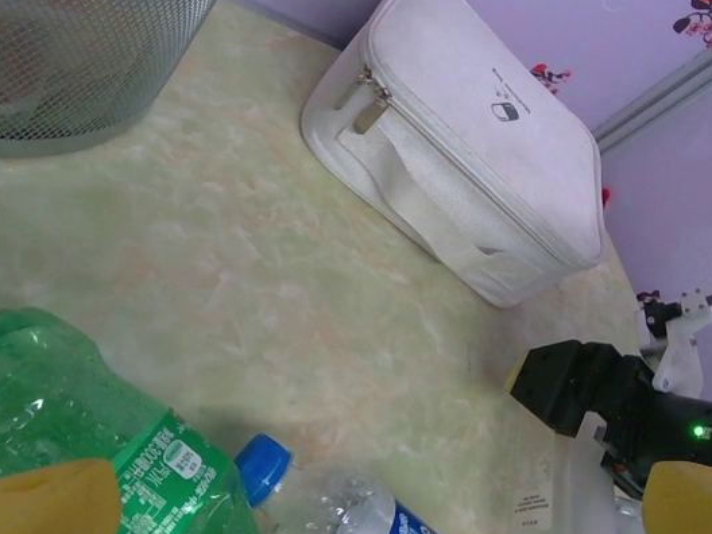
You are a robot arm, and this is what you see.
Distance of the green bottle at (91, 438) relative to the spot at (527, 368)? Use metres. Format: JSON
=> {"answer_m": 0.281}
In this image, is the green bottle at (91, 438) over 0.4 m away from the camera? Format: JSON
=> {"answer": false}
Does the gap between the lens and the spot at (196, 297) exceed 0.1 m? Format: JSON
=> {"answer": true}
In this picture, how far from the camera is the spot at (464, 329)? Use metres. Format: JSON
=> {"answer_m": 0.423}
How far is the spot at (82, 301) from the spot at (109, 50)? Use metres. Format: JSON
=> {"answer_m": 0.115}
